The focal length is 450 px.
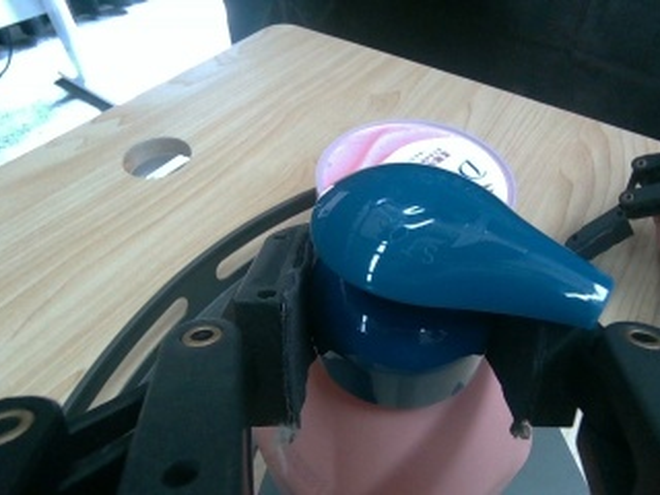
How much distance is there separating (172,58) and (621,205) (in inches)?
71.37

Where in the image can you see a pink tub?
(403,155)

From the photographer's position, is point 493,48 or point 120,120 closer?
point 120,120

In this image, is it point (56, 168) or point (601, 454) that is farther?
point (56, 168)

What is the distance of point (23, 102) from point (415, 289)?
1.907 metres

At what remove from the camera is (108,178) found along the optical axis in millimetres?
331

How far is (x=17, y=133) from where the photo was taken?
146.5 cm

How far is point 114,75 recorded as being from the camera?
164.6 cm

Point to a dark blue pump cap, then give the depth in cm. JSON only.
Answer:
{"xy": [438, 242], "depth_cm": 7.7}

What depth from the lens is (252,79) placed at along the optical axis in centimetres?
42.4

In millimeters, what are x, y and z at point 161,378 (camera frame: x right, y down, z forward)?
(-23, 18, 63)

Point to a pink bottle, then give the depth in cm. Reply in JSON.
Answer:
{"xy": [382, 438], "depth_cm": 9.7}

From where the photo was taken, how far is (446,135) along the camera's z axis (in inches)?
9.35

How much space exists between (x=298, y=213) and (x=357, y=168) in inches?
2.31

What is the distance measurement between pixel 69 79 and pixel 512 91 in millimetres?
1504

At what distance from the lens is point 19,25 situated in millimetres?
1868

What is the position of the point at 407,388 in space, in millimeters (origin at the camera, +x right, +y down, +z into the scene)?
(16, 28, 89)

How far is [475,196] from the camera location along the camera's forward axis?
84 millimetres

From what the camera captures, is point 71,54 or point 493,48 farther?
point 71,54

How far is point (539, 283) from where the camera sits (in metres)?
0.072
